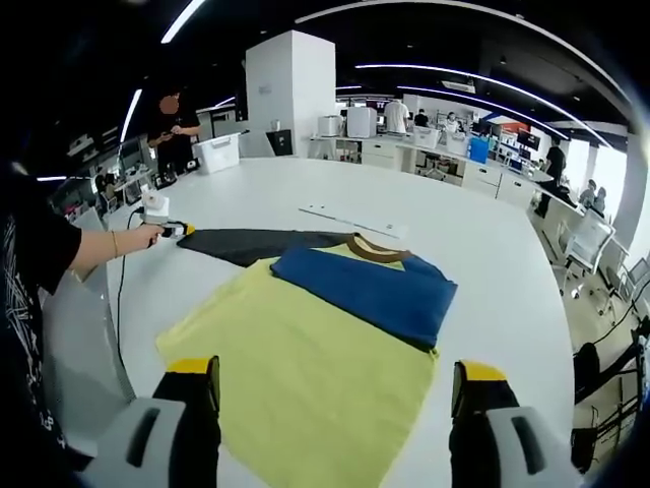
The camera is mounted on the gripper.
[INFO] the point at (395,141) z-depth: 2.05 meters
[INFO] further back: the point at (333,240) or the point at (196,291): the point at (333,240)
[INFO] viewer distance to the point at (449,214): 0.57 meters
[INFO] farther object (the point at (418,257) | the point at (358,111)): the point at (358,111)
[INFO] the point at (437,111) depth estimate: 4.50 meters
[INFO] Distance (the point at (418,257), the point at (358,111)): 2.27 meters
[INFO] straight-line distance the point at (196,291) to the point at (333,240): 0.29 meters
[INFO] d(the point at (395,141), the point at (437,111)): 4.48 meters
